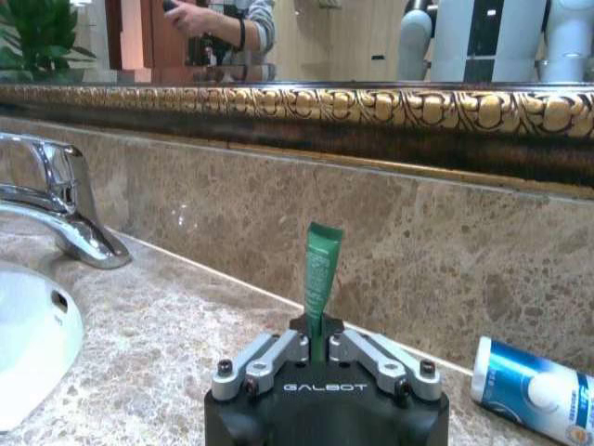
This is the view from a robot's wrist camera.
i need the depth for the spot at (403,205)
10.7 inches
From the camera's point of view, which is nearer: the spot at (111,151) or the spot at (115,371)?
The spot at (115,371)
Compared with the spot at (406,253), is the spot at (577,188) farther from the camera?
No
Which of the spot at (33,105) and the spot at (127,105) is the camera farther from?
The spot at (33,105)
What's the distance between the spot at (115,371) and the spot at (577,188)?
14.4 inches
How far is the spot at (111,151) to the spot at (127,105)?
3.3 inches
